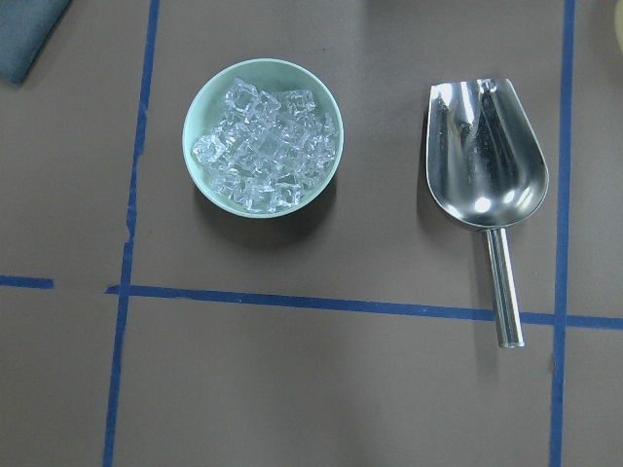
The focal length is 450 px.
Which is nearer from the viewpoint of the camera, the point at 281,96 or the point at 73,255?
the point at 281,96

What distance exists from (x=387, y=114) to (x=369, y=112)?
0.017 metres

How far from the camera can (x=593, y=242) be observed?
40.2cm

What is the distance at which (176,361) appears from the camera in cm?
42.2

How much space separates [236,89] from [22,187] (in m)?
0.242

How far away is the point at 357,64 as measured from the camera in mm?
431

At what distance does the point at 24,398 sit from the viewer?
430mm

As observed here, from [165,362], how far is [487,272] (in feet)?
1.011

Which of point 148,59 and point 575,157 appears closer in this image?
point 575,157

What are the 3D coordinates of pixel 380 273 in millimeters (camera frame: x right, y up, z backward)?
(62, -39, -414)

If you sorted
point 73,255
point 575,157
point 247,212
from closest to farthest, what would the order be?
point 247,212 < point 575,157 < point 73,255

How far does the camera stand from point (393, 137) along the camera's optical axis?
42.3cm

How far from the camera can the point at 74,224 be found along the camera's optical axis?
1.444 feet

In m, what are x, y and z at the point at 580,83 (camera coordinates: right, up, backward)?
(0.247, 0.138, -0.414)

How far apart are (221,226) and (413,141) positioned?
7.79 inches

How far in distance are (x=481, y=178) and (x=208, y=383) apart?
308 millimetres

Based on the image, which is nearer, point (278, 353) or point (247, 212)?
point (247, 212)

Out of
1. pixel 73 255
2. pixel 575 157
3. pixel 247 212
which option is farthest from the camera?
pixel 73 255

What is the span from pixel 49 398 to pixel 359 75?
428mm

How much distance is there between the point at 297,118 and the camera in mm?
396

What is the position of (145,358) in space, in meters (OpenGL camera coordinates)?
(-0.158, -0.119, -0.425)

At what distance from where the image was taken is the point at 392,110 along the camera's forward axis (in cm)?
42.5

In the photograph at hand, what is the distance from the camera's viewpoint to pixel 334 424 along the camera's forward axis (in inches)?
16.02
